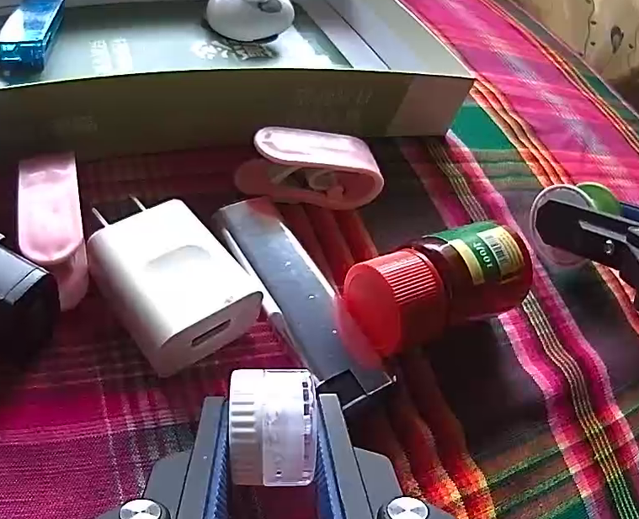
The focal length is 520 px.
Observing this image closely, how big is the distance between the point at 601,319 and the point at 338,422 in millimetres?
145

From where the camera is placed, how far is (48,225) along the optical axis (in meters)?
0.121

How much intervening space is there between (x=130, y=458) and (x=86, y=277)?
0.050 meters

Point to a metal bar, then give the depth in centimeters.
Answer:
[296,286], 14.8 centimeters

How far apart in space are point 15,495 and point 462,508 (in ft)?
0.379

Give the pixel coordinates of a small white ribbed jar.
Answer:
(271, 425)

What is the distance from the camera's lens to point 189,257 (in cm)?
13.1

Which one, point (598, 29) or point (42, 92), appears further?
point (598, 29)

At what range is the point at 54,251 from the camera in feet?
0.382

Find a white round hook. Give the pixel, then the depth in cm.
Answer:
[251,10], 23.3 cm

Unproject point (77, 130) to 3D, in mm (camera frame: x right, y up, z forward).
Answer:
(-79, 43, 153)

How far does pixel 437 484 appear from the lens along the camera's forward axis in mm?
131

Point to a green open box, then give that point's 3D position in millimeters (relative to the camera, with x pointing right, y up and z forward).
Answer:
[166, 110], at (-51, 51, 164)

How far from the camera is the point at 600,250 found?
0.168 meters

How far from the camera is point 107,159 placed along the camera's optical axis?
0.169m

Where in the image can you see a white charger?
(175, 283)

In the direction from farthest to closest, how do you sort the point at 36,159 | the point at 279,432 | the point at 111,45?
the point at 111,45
the point at 36,159
the point at 279,432

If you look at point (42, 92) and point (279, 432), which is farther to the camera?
point (42, 92)

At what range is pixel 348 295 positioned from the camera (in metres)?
0.146

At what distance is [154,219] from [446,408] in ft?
0.329

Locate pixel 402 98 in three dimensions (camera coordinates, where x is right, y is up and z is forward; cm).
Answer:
(3.5, 6.6, 20.6)

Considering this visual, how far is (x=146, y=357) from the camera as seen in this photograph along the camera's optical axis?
0.124 m

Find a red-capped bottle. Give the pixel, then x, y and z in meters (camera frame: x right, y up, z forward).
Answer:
(435,274), at (0.032, -0.004, 0.140)
